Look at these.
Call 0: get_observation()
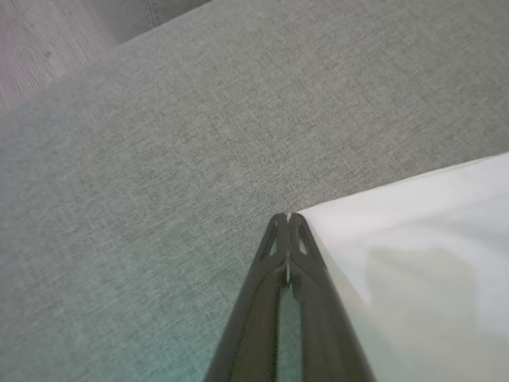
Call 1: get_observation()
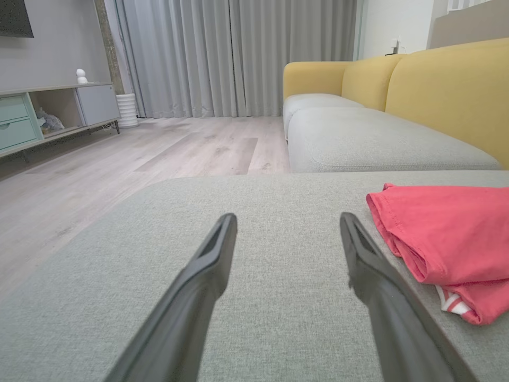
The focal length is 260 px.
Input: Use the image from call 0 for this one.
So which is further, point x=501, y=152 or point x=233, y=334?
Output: It's point x=501, y=152.
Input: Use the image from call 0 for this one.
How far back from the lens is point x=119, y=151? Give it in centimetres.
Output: 11.0 cm.
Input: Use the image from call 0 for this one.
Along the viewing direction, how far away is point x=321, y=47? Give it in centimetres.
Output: Around 11.3 cm.
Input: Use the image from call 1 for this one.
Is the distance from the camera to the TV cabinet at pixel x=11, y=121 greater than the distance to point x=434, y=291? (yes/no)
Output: yes
